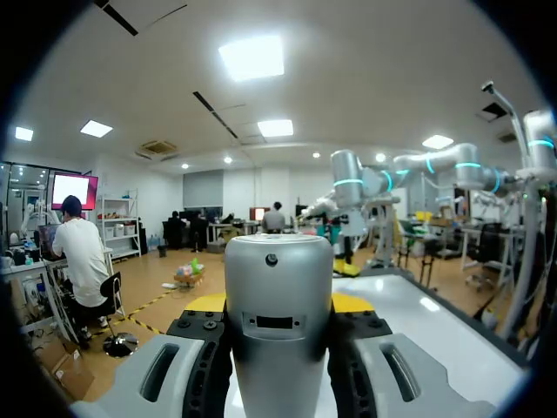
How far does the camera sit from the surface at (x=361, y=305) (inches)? Around 3.2 inches
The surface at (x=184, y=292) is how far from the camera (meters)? Around 2.101 meters
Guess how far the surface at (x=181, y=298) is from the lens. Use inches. Around 75.4 inches
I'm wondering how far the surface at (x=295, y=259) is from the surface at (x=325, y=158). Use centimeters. Around 503.0 centimeters
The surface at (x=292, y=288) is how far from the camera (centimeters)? Around 6.9 centimeters
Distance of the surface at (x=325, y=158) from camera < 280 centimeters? No
